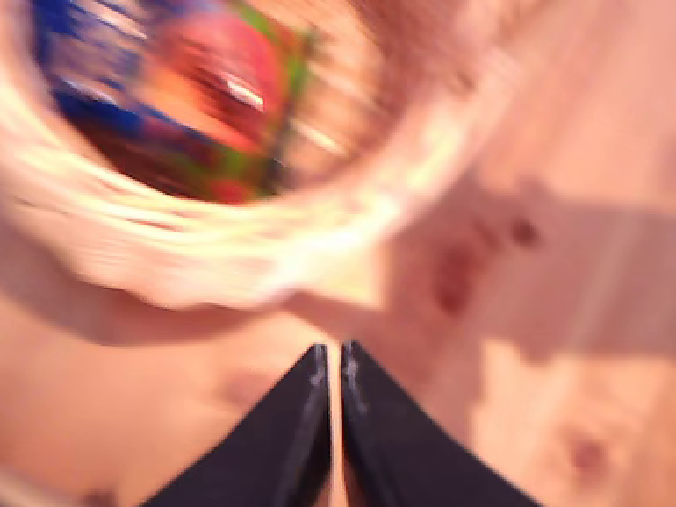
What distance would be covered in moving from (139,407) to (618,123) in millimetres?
271

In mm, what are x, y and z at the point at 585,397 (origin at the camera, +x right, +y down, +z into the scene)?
(111, 64, 370)

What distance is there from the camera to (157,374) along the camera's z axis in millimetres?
338

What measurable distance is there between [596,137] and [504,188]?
58mm

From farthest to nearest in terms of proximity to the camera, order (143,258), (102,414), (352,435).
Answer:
1. (102,414)
2. (143,258)
3. (352,435)

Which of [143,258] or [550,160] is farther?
[550,160]

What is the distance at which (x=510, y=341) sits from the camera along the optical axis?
37.0 cm

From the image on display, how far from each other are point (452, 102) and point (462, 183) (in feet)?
0.395

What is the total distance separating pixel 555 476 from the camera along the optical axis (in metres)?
0.359

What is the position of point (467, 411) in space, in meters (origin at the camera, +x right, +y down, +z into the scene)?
(0.057, 0.069, 0.359)

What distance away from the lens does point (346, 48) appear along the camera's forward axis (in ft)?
1.238

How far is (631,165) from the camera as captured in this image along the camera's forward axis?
1.324ft

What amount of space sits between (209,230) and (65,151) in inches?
1.96

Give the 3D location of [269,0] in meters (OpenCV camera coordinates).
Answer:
(-0.033, -0.123, 0.377)

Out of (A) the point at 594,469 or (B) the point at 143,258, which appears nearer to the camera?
(B) the point at 143,258

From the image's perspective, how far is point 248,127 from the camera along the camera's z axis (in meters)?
0.323

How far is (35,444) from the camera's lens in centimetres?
32.3

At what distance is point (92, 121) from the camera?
290 millimetres

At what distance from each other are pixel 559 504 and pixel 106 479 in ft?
0.629

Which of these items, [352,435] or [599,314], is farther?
[599,314]

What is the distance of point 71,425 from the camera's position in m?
0.327

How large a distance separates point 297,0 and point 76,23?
13.5 centimetres

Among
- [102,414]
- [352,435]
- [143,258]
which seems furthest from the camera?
[102,414]
